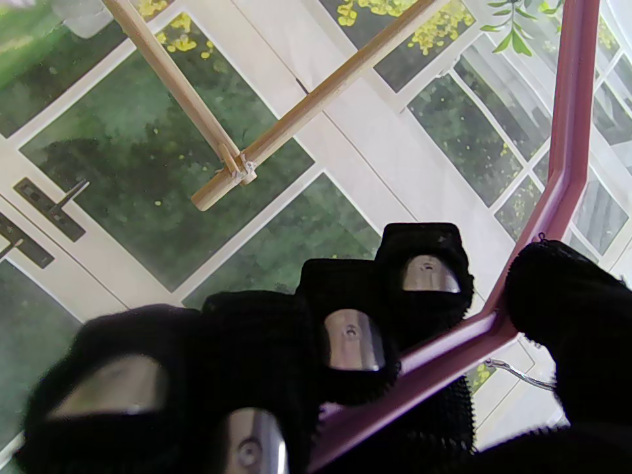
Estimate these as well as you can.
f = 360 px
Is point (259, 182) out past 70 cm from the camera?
no

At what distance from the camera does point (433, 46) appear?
43.9 cm

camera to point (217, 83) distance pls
38.1 cm

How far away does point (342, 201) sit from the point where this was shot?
41.2 cm

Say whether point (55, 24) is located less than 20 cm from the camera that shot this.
no

